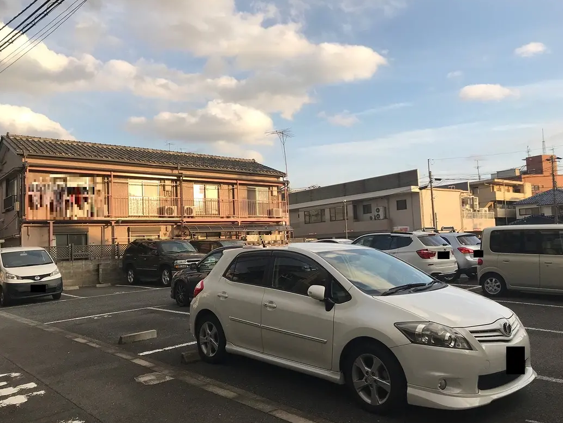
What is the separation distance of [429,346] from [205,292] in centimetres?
320

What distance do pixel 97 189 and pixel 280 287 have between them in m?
19.6

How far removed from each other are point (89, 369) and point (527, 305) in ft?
27.9

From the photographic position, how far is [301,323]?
4.74 m

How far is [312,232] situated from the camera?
50745 mm

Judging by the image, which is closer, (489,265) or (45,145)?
(489,265)

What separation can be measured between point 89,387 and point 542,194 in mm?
52773

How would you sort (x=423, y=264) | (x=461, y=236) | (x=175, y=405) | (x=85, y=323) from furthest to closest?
(x=461, y=236) → (x=423, y=264) → (x=85, y=323) → (x=175, y=405)

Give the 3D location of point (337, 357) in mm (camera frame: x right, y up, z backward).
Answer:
(541, -1406, -4396)

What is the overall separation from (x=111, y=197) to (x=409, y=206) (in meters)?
28.0

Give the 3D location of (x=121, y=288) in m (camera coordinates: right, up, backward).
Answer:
(-6.14, -2.94, -17.45)

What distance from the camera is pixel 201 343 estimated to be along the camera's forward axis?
6.15 m

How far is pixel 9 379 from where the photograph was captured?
229 inches

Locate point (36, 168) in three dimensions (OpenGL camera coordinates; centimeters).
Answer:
(-1112, 196, -2065)

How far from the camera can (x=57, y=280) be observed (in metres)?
13.6

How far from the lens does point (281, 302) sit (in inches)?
197

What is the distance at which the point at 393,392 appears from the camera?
156 inches

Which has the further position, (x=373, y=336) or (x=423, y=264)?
(x=423, y=264)

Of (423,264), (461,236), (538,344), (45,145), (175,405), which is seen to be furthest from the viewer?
(45,145)

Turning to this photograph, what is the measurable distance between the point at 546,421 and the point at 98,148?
80.4 feet

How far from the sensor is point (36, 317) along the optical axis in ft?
35.3

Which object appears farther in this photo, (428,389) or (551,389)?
(551,389)

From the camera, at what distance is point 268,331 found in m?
5.11
